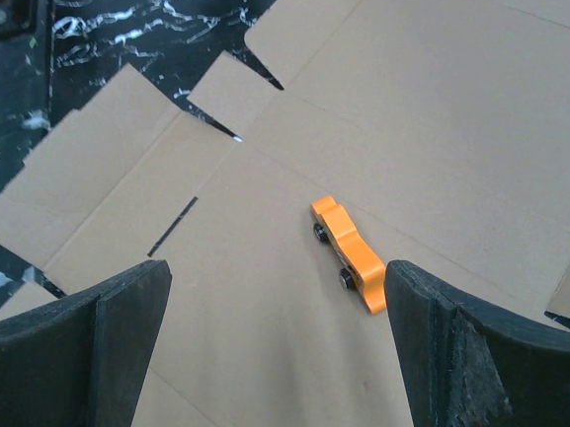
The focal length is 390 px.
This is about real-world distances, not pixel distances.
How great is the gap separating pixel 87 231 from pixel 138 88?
0.422 feet

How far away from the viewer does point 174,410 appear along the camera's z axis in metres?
0.256

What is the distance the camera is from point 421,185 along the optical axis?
0.958 feet

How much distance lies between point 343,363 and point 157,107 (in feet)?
0.858

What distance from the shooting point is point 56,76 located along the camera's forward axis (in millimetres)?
398

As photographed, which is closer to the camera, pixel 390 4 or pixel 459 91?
pixel 459 91

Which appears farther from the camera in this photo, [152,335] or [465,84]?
[465,84]

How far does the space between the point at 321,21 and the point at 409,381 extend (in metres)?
0.335

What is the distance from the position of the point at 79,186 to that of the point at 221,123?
0.429 feet

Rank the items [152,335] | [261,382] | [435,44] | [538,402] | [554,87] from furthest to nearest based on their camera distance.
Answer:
[435,44] > [554,87] > [261,382] > [152,335] > [538,402]

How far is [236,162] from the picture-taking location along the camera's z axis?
32.4 centimetres

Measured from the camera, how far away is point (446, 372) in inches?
3.60

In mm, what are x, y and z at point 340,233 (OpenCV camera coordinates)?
(35, 13, 248)

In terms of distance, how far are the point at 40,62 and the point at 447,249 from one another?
43.3 centimetres

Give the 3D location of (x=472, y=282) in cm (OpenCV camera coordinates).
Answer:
(12.8, 4.7, 25.9)

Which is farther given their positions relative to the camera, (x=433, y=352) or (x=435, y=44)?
(x=435, y=44)

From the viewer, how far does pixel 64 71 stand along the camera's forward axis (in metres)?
0.398

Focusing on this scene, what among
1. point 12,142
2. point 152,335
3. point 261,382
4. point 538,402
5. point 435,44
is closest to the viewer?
point 538,402

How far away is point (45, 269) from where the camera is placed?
12.23 inches

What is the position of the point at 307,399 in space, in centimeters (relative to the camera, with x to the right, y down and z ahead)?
(1.5, 12.1, 24.7)

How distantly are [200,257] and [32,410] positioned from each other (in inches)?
8.75

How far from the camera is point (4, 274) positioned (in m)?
0.317

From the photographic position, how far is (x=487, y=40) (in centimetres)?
33.7
